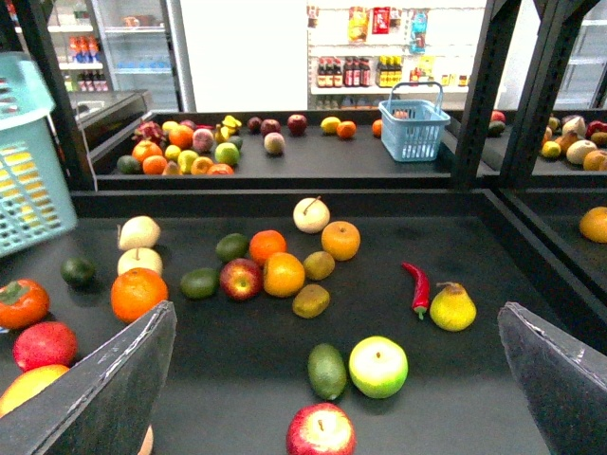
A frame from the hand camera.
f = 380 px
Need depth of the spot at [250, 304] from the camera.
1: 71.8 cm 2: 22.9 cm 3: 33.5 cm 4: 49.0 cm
1: 71.8 cm
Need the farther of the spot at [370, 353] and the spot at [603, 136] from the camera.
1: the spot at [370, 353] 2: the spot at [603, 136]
2: the spot at [603, 136]
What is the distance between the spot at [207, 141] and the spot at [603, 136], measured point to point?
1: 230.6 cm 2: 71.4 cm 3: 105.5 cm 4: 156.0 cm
4: 156.0 cm
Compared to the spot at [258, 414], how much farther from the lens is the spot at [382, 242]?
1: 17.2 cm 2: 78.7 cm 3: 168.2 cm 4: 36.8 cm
4: 36.8 cm
